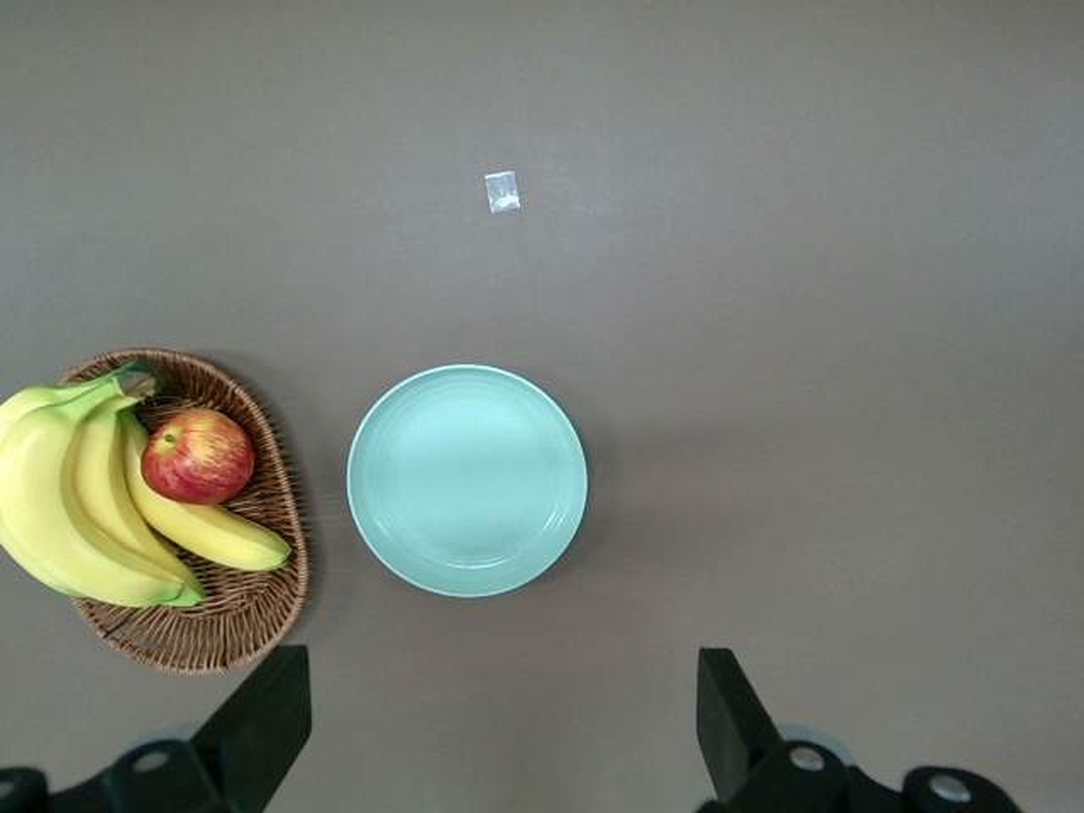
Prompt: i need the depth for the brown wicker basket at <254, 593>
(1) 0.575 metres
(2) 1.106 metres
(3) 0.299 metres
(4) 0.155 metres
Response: (1) 0.575 metres

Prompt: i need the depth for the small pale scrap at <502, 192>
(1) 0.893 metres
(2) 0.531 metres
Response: (2) 0.531 metres

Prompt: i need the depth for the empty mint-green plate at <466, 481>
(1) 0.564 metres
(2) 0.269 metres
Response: (1) 0.564 metres

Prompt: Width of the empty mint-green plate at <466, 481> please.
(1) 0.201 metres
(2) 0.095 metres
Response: (1) 0.201 metres

